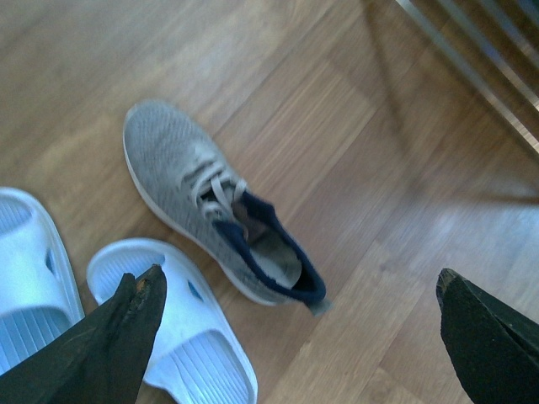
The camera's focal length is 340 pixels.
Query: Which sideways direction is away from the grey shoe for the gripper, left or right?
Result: Right.
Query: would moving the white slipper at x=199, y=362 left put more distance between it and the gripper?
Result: Yes.
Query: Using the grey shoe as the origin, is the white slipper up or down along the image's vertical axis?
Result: Down.
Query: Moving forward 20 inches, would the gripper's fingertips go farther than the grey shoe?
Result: Yes.
